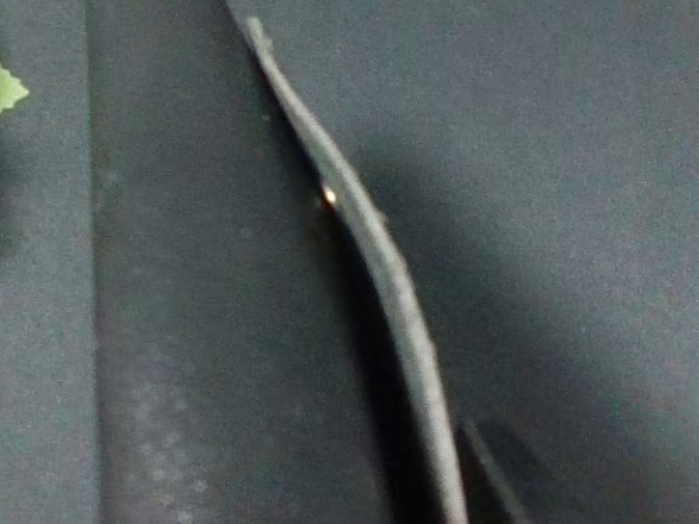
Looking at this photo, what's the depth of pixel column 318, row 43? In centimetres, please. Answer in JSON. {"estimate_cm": 26.5}
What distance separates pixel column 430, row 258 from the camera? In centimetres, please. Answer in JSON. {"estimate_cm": 25.3}
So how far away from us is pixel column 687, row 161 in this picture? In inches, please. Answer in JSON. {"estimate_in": 10.4}
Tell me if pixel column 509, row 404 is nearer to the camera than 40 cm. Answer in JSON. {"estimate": true}
